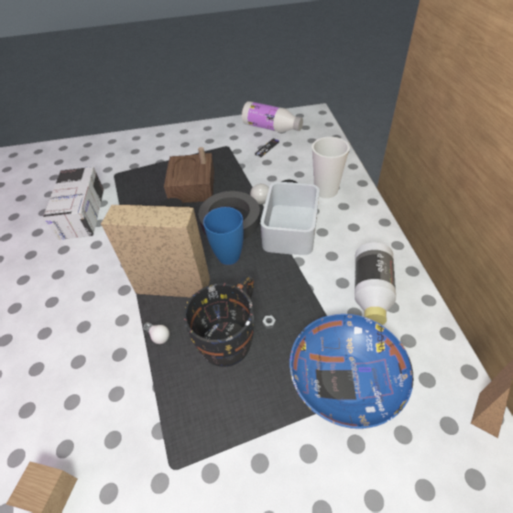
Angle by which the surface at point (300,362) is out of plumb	47 degrees
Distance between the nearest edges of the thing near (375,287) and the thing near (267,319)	12.0 centimetres
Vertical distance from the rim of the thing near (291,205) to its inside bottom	5.1 centimetres
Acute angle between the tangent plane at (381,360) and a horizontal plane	31 degrees
